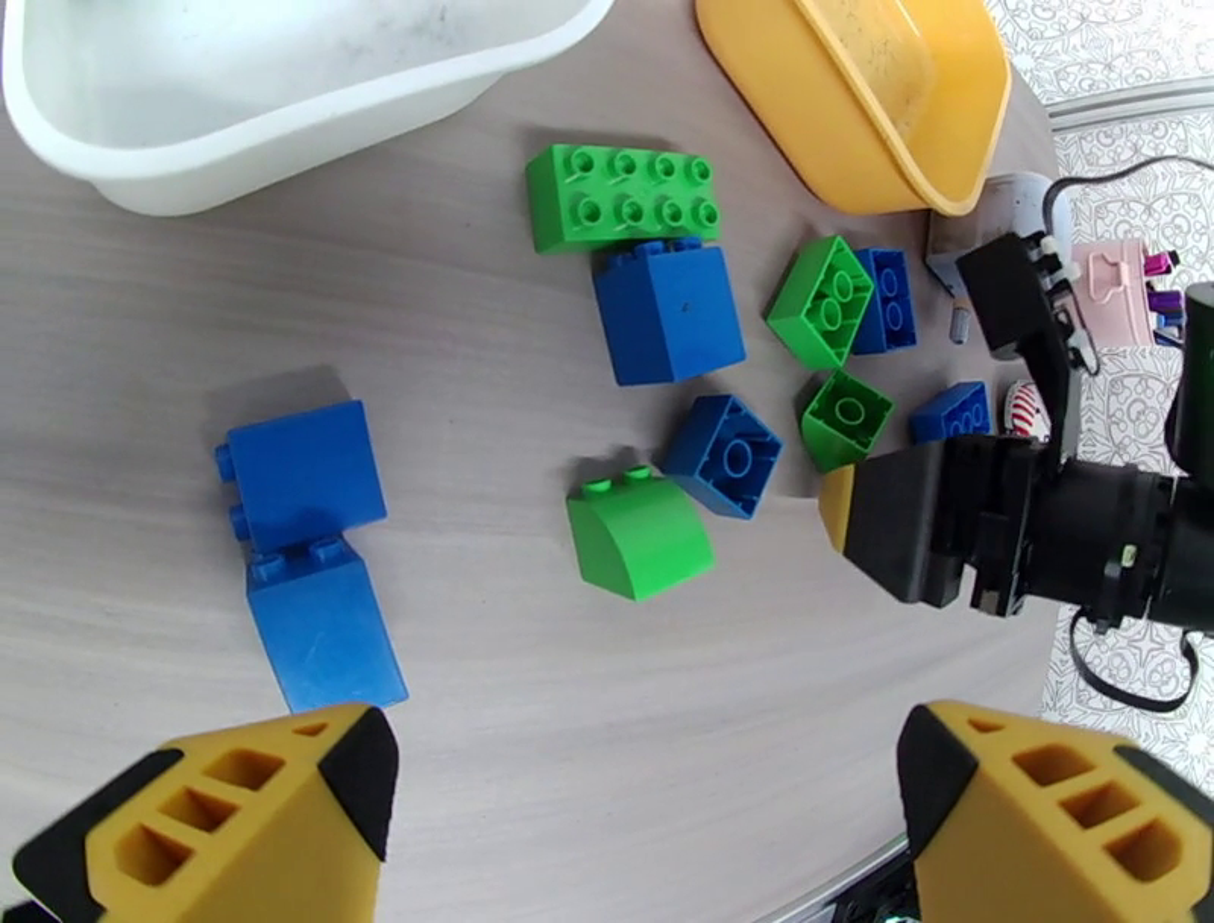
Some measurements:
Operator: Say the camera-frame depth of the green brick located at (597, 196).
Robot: 18.9 centimetres.
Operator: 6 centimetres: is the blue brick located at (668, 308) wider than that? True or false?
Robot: False.
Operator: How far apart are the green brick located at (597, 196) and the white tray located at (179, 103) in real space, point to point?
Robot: 13.8 centimetres.
